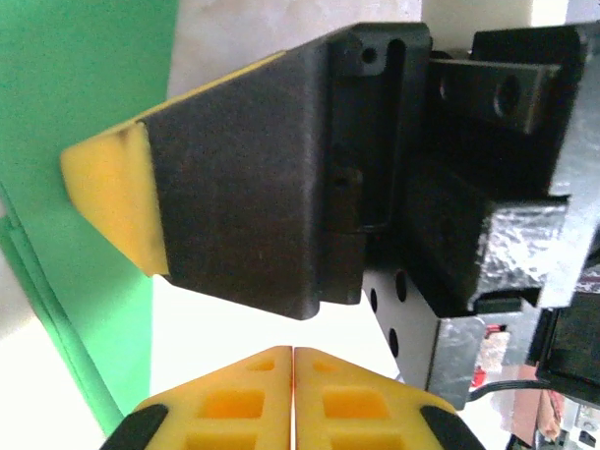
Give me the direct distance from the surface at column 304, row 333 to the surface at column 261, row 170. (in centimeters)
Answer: 13.4 centimeters
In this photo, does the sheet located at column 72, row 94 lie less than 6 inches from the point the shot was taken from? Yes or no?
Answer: yes
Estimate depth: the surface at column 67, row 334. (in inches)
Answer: 4.2 inches
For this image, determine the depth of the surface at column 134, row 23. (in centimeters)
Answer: 10.5 centimeters
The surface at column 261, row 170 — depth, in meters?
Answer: 0.074 meters
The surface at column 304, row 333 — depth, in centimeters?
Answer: 19.1 centimeters
